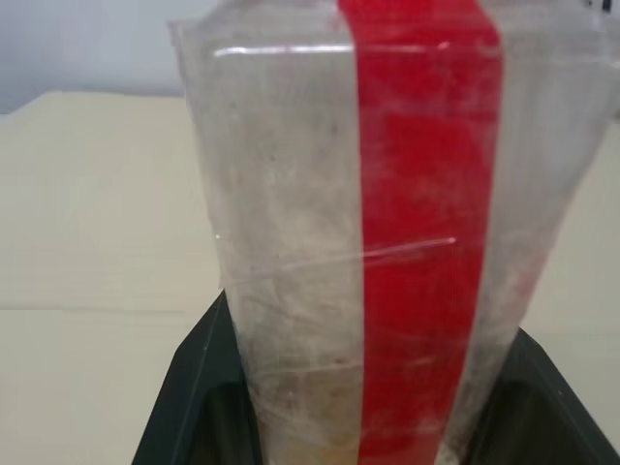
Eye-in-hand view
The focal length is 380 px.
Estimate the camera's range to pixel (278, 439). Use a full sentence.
Measured from the camera, pixel (278, 439) is 64 millimeters away.

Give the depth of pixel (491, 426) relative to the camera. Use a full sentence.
Pixel (491, 426) has a depth from the camera of 64 millimeters.

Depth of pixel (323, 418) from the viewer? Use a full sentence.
The picture puts pixel (323, 418) at a depth of 63 millimeters.

